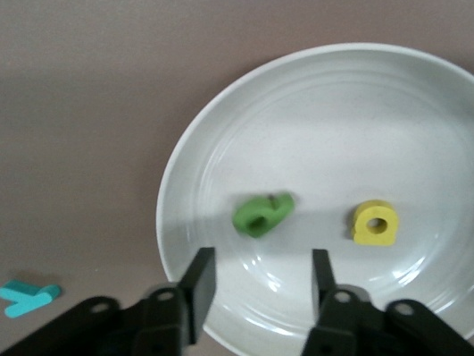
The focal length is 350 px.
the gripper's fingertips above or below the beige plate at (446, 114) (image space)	below
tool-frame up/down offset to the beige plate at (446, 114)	up: 7.2 cm
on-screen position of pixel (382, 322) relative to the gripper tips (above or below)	below
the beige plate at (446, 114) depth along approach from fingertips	1.5 cm
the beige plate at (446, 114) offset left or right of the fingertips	right: 9.0 cm
